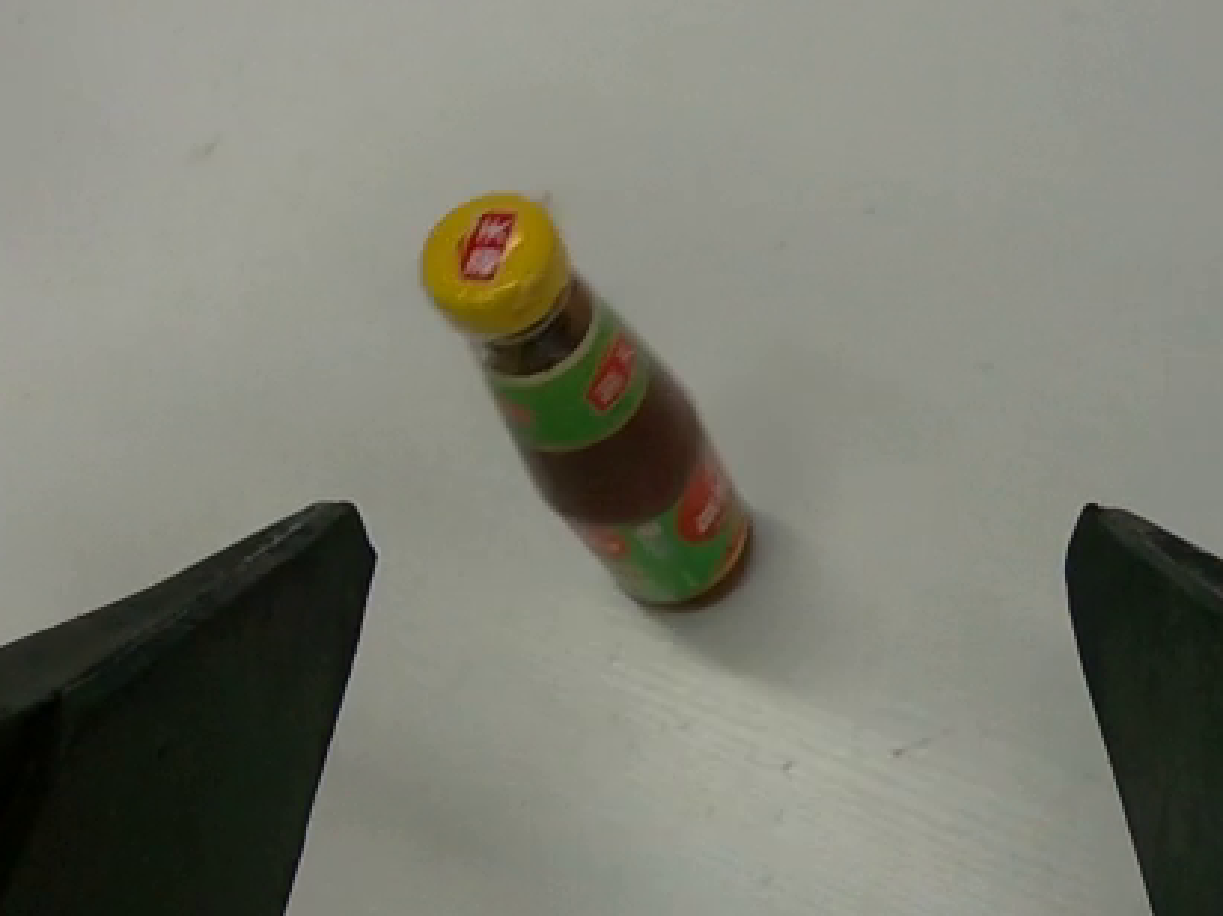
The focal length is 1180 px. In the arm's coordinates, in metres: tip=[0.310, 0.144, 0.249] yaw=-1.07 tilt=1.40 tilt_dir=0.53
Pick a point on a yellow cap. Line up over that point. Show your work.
Yellow cap: at (498, 272)
Going straight down, the gripper lands at: (884, 839)
Error right in the image ≈ -0.061 m
Error up in the image ≈ 0.091 m
Image right, in the arm's axes = (cos(yaw), sin(yaw)) = (cos(-1.07), sin(-1.07)) = (0.480, -0.877)
Image up, in the arm's axes = (-sin(yaw), cos(yaw)) = (0.877, 0.480)
Move = error right · image right + error up · image up = -0.061 · (0.480, -0.877) + 0.091 · (0.877, 0.480) = (0.051, 0.097) m
Target = tip + move = (0.310, 0.144) + (0.051, 0.097) = (0.361, 0.241) m
Length of the move = √(0.051² + 0.097²) = 0.110 m
Already lined up (within 0.02 m)? 0.110 ≥ 0.02, so no
